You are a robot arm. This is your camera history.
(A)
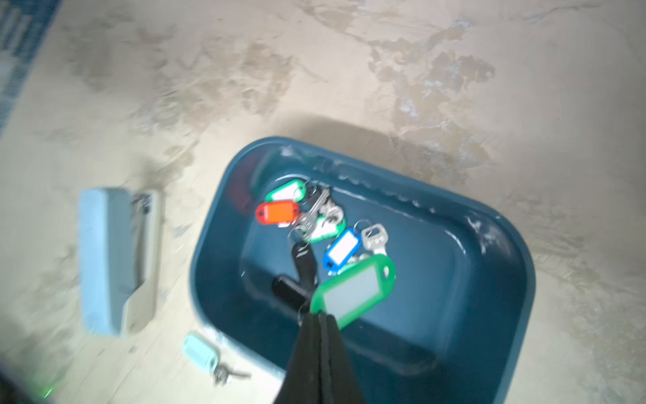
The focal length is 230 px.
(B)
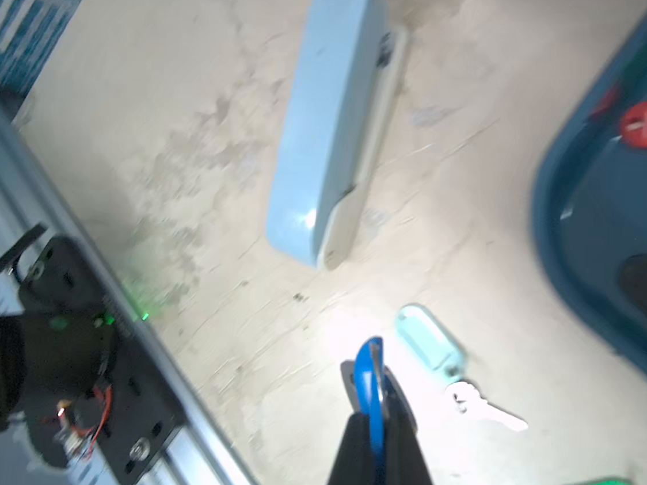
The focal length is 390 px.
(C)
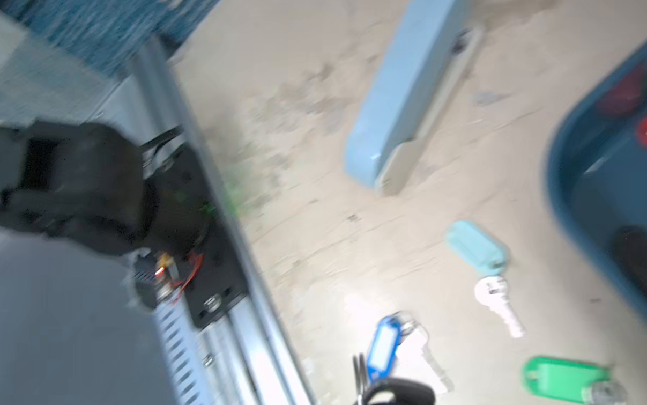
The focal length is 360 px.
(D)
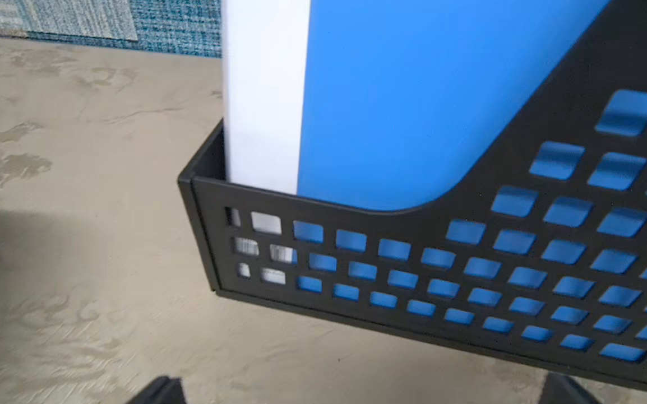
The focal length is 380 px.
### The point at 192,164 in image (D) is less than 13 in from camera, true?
Yes

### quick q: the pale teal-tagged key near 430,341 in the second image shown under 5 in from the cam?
No

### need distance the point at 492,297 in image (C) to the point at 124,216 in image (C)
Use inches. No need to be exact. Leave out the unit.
11

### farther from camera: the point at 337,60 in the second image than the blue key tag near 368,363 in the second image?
Yes

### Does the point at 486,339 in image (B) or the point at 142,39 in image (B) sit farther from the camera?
point at 142,39 in image (B)

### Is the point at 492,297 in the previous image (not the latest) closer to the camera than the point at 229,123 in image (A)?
Yes

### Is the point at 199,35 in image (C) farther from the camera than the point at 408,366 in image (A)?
Yes

